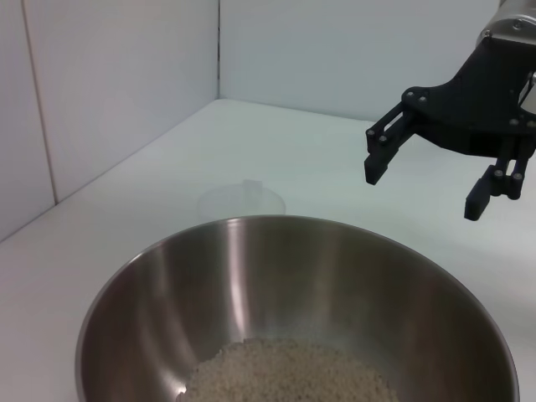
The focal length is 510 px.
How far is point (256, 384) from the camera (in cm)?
34.4
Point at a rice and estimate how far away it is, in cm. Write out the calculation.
Location: (293, 372)
Edges: (195, 370), (374, 370)
Size in pixels = 374 - 195 = 179 px
Real size ~ 12.3 cm
Distance from the camera = focal length * real size / size in pixels = 510 * 12.3 / 179 = 35.0 cm
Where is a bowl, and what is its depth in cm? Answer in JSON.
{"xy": [276, 286], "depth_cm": 38.1}
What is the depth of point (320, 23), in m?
0.758
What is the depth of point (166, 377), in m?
0.328
